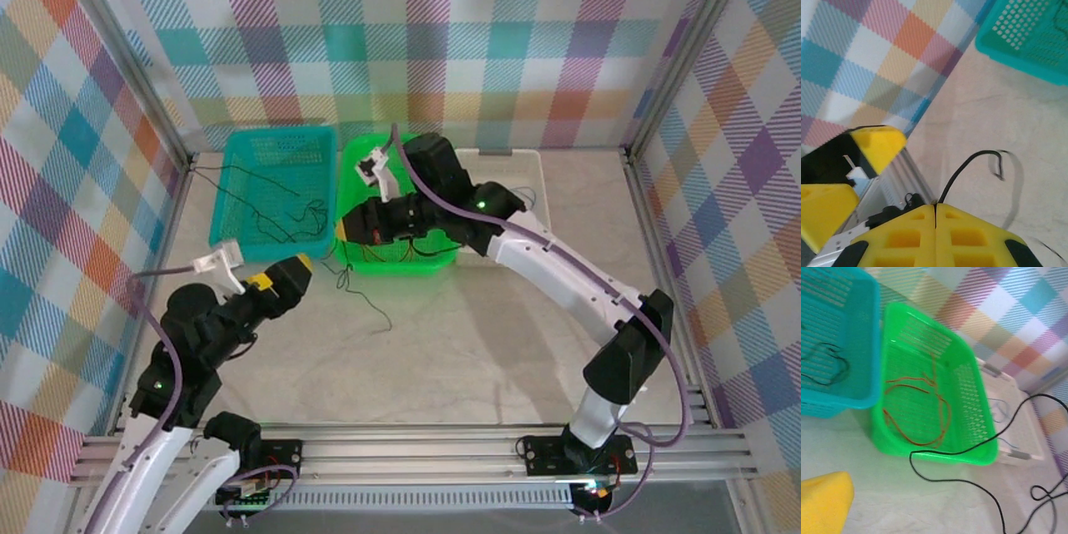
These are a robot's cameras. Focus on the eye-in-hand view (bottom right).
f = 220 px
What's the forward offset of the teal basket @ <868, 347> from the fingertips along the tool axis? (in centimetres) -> 30.7 cm.
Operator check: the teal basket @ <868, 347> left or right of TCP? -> Left.
